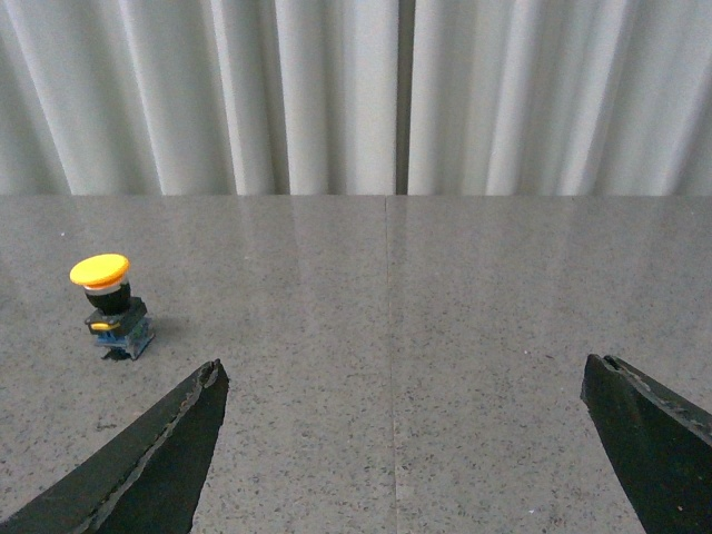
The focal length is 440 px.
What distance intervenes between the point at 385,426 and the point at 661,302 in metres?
0.307

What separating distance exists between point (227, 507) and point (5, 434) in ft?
0.542

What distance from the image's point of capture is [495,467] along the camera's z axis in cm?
26.3

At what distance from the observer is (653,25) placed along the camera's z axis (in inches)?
22.77

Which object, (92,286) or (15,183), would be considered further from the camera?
(15,183)

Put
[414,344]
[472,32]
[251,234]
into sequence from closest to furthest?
[414,344], [251,234], [472,32]

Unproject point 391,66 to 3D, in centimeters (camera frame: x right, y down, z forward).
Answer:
(4.6, -27.7, 59.1)

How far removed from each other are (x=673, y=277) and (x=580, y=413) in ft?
0.824

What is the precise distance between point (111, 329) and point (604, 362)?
0.333 m

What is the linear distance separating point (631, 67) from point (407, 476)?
639 millimetres

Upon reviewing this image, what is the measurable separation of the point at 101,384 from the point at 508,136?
0.584 metres

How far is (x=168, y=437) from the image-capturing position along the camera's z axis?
7.4 cm

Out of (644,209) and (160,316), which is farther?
(644,209)

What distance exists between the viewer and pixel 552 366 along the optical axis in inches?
13.39

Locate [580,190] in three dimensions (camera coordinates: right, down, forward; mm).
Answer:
(344, -125, 676)

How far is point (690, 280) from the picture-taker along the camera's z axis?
0.450 m

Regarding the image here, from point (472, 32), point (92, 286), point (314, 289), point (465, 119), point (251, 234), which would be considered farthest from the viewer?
point (465, 119)

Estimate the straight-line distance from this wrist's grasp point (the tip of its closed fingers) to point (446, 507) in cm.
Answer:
18.2

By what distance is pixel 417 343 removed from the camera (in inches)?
14.34

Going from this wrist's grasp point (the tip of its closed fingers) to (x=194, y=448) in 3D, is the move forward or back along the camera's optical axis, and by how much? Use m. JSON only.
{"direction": "back", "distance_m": 0.017}

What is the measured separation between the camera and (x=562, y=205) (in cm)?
62.3

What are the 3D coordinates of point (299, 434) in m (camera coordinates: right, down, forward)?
(-0.037, 0.105, 0.285)

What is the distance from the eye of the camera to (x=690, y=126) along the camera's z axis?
0.619 metres

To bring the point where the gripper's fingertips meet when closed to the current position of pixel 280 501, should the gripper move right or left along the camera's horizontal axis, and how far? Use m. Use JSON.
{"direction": "left", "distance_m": 0.050}

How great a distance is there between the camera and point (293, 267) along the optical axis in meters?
0.474

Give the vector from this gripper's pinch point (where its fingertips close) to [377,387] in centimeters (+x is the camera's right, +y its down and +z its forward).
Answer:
(0.8, 6.1, 22.1)

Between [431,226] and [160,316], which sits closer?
[160,316]
